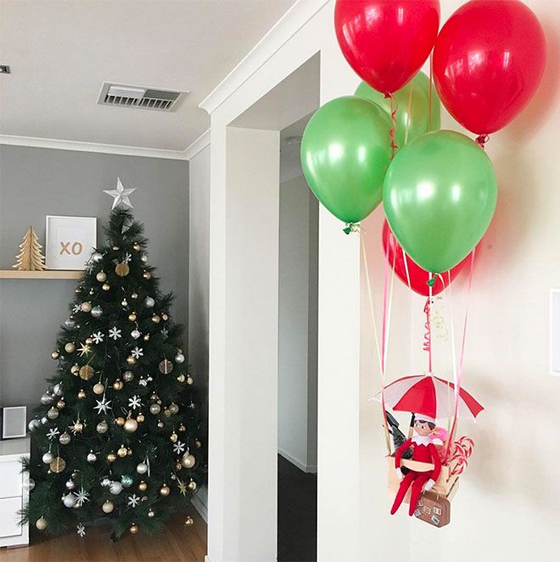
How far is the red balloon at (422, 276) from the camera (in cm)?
151.7
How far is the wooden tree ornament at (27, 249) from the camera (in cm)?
410.5
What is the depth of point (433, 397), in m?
1.409
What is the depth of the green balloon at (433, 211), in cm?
115.0
